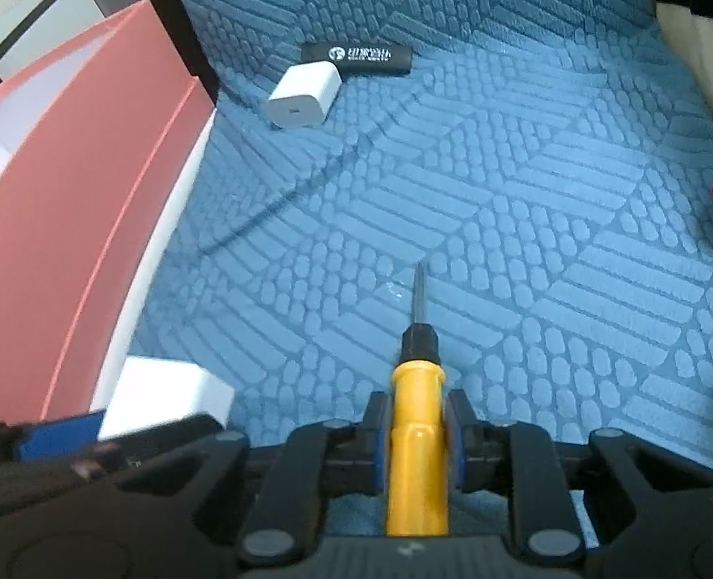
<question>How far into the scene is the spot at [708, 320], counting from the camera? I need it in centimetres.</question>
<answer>16.8 centimetres</answer>
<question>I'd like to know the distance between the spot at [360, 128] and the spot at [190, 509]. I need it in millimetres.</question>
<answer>281 millimetres</answer>
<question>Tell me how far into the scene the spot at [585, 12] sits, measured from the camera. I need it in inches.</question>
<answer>10.9 inches</answer>
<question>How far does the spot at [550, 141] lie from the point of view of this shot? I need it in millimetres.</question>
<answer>257 millimetres</answer>
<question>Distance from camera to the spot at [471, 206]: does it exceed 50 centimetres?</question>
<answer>no</answer>
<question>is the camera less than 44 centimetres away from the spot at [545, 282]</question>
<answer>yes</answer>
